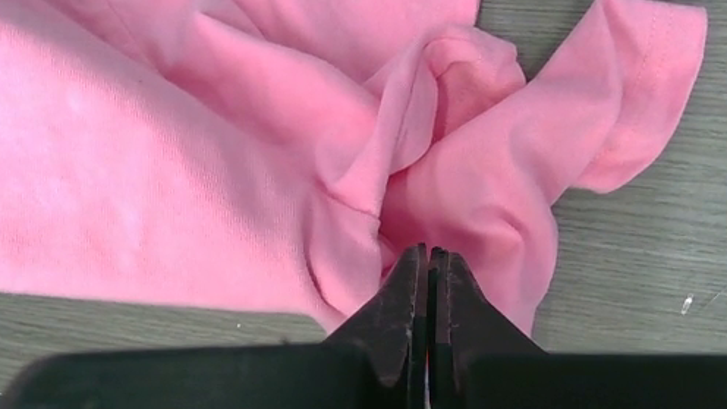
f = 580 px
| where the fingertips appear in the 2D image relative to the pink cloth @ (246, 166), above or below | below |
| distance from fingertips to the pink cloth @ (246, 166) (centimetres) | 6 |
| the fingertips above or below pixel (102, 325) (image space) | above |
